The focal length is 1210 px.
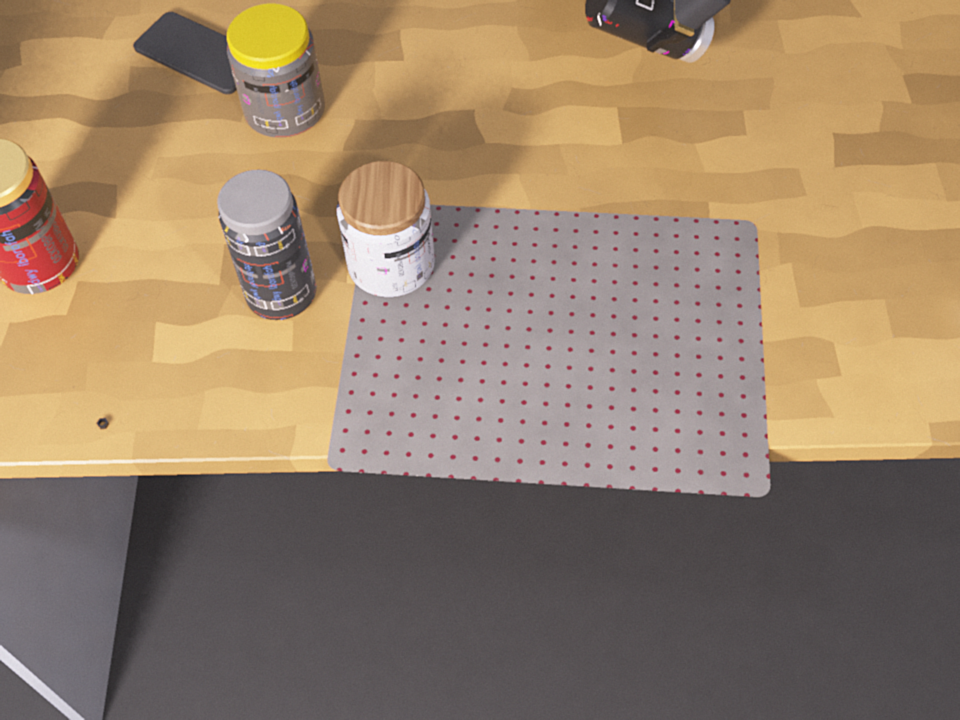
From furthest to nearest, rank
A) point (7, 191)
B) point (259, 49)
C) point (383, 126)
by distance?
point (383, 126)
point (259, 49)
point (7, 191)

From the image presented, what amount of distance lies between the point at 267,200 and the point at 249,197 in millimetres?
17

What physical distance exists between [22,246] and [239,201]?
231mm

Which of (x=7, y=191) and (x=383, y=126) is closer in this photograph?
(x=7, y=191)

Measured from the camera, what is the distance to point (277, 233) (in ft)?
3.51

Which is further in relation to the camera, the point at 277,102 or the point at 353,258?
the point at 277,102

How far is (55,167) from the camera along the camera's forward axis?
129.0cm

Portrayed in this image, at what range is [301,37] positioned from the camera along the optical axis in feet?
4.00

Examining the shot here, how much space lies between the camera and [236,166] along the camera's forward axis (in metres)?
1.29

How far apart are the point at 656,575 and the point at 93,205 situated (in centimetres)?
113.6

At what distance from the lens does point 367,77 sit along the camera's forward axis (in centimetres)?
134.9

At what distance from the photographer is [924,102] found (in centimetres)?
131.3

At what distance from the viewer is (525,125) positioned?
1.31 metres

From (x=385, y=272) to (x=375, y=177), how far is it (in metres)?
0.09

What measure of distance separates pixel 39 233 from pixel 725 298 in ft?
2.16

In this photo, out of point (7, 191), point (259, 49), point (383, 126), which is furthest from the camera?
point (383, 126)

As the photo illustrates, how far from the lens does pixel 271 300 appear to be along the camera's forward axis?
114.6cm

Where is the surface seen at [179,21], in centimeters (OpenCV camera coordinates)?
(-34.5, -38.9, 139.0)

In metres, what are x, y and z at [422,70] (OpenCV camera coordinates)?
(-0.064, -0.324, 1.353)

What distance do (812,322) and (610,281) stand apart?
0.20 metres

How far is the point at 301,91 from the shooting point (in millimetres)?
1254

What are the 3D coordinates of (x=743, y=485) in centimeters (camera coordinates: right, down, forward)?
(23.5, 11.2, 108.0)

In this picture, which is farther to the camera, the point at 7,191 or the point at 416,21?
the point at 416,21
